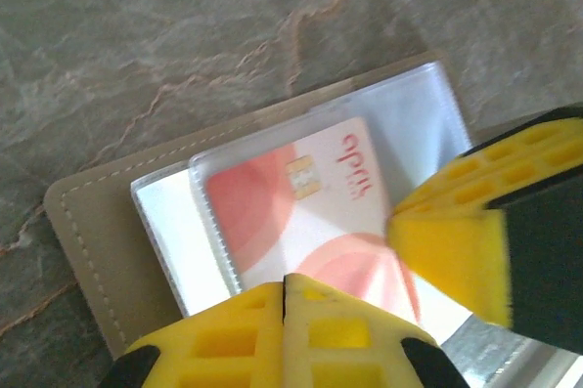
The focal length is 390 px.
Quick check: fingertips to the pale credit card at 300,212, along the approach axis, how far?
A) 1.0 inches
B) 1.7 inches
A
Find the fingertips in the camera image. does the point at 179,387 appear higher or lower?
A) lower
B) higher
A
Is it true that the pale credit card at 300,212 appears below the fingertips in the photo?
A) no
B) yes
A
